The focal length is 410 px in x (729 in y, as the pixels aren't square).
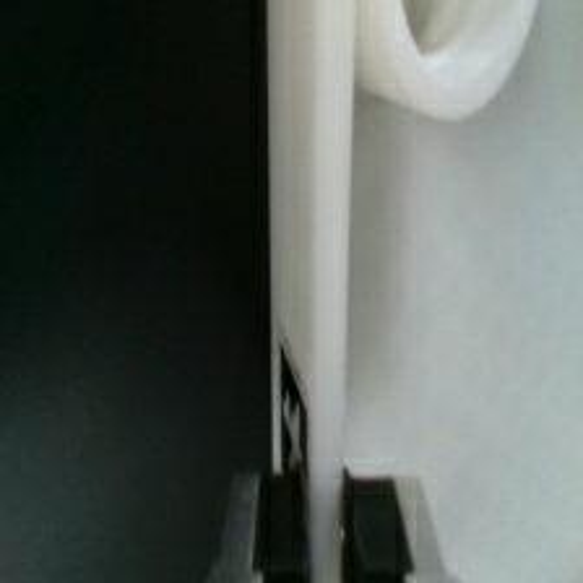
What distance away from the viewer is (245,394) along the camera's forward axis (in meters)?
0.104

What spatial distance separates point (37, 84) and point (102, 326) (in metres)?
0.030

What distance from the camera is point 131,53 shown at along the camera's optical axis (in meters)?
0.082

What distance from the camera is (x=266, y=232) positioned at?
3.84 inches

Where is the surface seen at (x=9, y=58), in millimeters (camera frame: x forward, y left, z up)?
(76, 53, 24)

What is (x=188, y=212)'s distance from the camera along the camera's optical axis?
0.299 feet

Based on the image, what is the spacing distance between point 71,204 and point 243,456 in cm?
5.2

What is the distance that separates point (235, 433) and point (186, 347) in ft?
0.061

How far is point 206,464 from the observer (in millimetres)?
104

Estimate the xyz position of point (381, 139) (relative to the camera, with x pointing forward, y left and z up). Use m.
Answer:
(0.103, -0.021, 0.021)

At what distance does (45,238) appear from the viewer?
8.4 centimetres

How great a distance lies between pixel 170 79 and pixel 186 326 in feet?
0.102

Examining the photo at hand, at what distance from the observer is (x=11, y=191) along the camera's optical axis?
0.264ft

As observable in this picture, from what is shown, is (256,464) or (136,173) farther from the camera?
(256,464)

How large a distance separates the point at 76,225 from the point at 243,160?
3.5 centimetres

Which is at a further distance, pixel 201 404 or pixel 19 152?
pixel 201 404

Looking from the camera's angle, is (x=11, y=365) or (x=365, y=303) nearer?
(x=11, y=365)

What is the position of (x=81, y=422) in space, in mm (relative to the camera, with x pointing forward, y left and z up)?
(93, 48, -17)

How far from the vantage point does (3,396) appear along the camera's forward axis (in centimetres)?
8.7

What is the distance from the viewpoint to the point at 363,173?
0.339 ft
